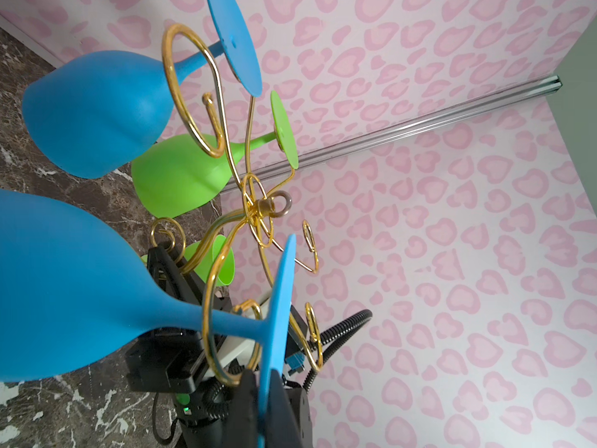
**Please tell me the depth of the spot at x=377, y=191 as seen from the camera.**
The estimated depth of the spot at x=377, y=191 from the camera is 87.9 cm.

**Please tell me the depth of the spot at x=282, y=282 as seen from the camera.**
The estimated depth of the spot at x=282, y=282 from the camera is 9.2 cm.

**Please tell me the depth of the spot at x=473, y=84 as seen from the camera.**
The estimated depth of the spot at x=473, y=84 from the camera is 78.0 cm.

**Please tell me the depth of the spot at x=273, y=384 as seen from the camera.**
The estimated depth of the spot at x=273, y=384 from the camera is 8.3 cm.

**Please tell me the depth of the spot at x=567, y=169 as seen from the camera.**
The estimated depth of the spot at x=567, y=169 from the camera is 79.7 cm.

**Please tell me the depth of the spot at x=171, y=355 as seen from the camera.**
The estimated depth of the spot at x=171, y=355 from the camera is 22.2 cm.

